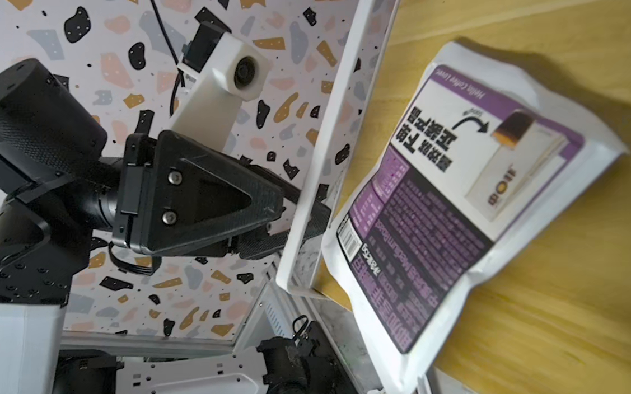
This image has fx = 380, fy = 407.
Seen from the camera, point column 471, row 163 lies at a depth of 14 centimetres.
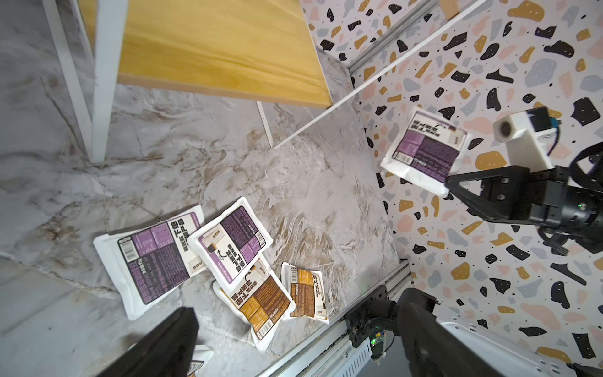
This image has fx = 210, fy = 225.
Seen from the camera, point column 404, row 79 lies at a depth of 73 centimetres.
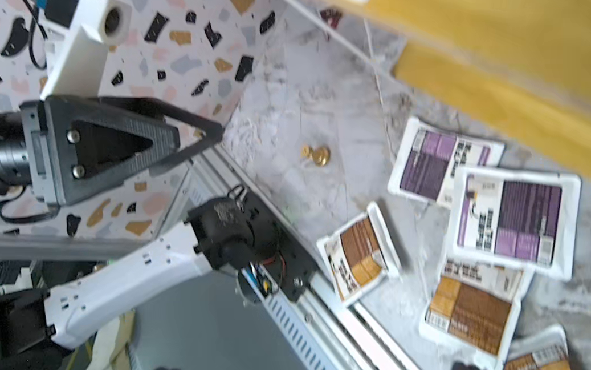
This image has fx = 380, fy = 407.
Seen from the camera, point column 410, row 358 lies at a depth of 47 centimetres.
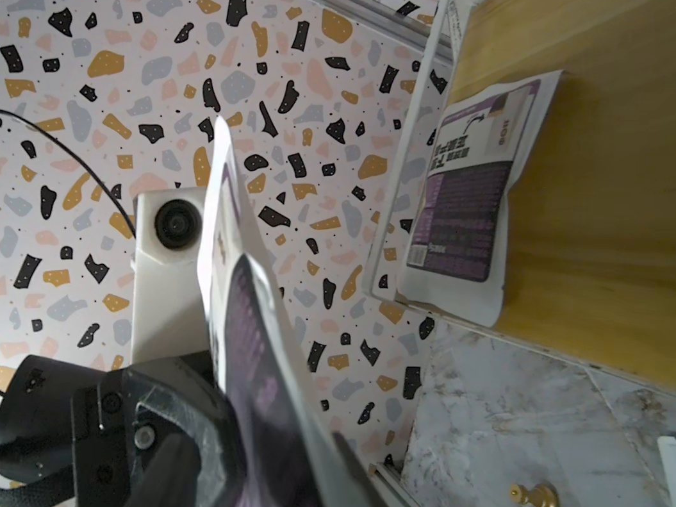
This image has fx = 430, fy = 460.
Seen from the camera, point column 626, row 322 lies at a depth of 17 centimetres.
